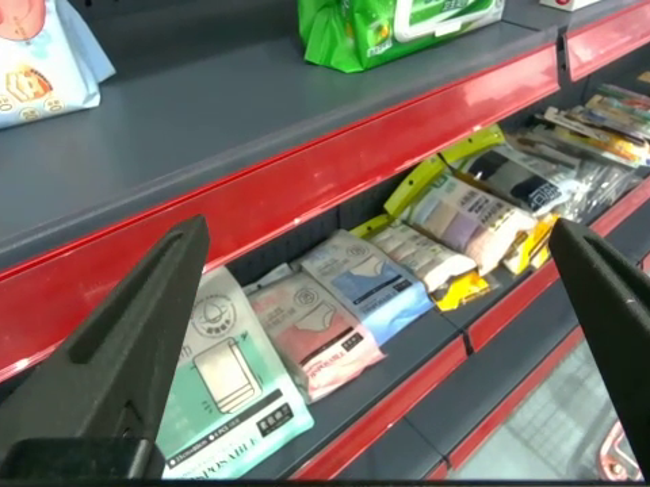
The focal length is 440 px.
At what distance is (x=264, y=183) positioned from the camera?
0.243 metres

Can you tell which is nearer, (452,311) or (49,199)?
(49,199)

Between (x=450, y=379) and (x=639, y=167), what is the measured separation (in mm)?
631

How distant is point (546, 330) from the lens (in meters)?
1.097

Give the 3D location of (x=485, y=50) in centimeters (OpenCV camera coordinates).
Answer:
(12.3, -14.8, 33.8)

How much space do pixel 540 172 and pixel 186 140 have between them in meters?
0.685

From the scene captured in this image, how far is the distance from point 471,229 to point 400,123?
48.7cm

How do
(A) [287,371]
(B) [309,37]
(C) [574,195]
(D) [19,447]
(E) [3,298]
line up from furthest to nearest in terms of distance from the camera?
(C) [574,195] > (A) [287,371] > (B) [309,37] > (E) [3,298] > (D) [19,447]

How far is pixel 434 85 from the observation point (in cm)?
30.0

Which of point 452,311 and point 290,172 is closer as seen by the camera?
point 290,172

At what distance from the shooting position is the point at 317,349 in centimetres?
59.8

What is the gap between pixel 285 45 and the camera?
14.65 inches

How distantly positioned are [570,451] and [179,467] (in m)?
0.939

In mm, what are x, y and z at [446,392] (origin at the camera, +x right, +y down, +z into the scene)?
(277, 342, 996)

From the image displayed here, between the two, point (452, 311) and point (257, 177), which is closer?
point (257, 177)

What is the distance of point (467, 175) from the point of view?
2.624 ft

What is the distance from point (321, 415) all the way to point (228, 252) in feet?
1.300

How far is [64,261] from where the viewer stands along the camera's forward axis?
0.200 m

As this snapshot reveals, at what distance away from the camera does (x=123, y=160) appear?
0.242 metres

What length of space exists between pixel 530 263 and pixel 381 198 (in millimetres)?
285

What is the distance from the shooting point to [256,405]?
1.731 feet

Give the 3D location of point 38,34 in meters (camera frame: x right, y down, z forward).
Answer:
(-0.157, -0.115, 0.256)

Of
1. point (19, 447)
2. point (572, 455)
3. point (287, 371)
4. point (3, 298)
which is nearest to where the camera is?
point (19, 447)
